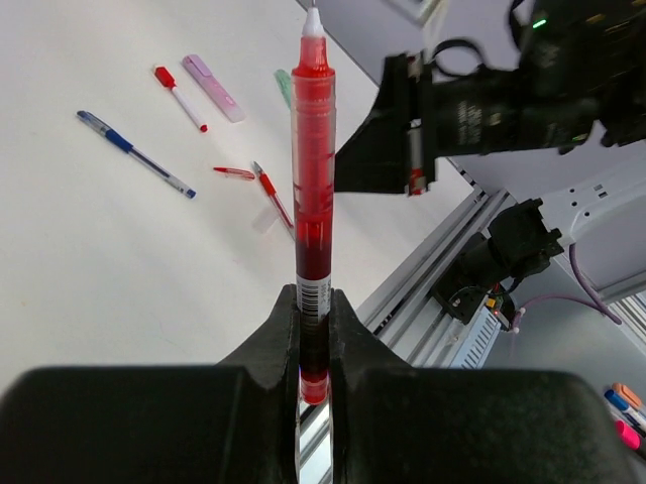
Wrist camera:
Query: Which is at less depth: the surface at column 449, row 278 or the surface at column 32, row 155?
(A) the surface at column 32, row 155
(B) the surface at column 449, row 278
Result: (A)
Query: The surface at column 59, row 119 vs the surface at column 546, row 363: is the first one nearer the camera?
(A) Yes
(B) No
Result: (A)
Query: Tell me if the surface at column 106, row 51 is beyond 26 centimeters from the camera.
(A) No
(B) Yes
Result: (B)
Query: Can you tell if the surface at column 422, row 90 is closer to the camera than the surface at column 131, row 104?
(A) No
(B) Yes
Result: (B)
Query: Any idea how far the surface at column 131, row 104 is from the surface at column 546, row 363?
(A) 47.9 centimeters
(B) 68.3 centimeters
Result: (B)
